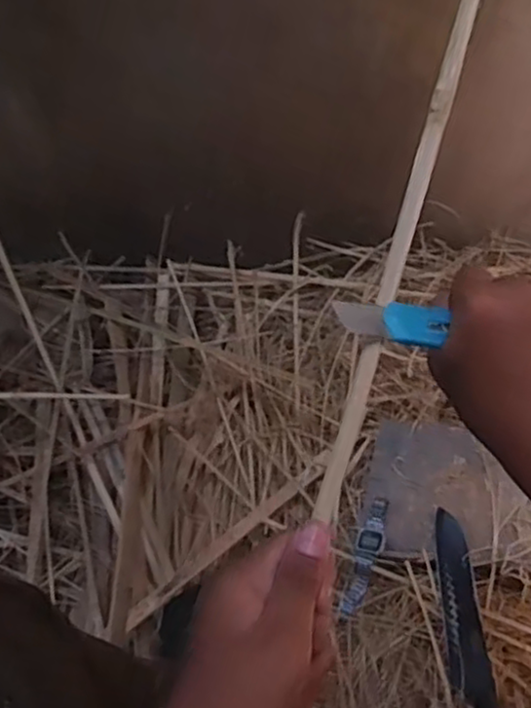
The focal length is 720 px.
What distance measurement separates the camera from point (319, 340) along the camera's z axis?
103.8 centimetres

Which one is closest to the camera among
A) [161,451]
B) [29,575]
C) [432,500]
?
[432,500]

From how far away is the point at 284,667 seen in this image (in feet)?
1.005

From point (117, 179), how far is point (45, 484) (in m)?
0.532

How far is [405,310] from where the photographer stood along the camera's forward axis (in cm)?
37.6

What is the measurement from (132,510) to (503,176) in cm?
67.8

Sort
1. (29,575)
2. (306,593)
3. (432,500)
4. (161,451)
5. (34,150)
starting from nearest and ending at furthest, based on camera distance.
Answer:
(306,593), (432,500), (29,575), (161,451), (34,150)

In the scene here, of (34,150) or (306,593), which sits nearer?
(306,593)

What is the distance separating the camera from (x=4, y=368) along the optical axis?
1.190 metres

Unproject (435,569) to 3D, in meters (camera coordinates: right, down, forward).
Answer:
(0.189, 0.241, 0.759)

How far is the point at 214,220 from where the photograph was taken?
1207 millimetres

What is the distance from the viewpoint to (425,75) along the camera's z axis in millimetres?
943

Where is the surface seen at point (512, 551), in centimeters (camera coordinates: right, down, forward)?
(26.4, 21.2, 72.1)

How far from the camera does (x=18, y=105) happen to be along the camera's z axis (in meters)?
1.191

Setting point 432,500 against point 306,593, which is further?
point 432,500

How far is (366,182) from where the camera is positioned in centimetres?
105.1

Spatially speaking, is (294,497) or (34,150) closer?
(294,497)

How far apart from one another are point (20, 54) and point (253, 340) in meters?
0.522

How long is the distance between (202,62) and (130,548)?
0.664 m

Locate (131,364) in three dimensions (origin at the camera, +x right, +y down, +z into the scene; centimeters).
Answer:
(-19.4, 2.3, 110.1)

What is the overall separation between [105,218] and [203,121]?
0.916 ft

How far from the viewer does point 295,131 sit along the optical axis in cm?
106.6

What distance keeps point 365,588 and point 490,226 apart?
569 mm
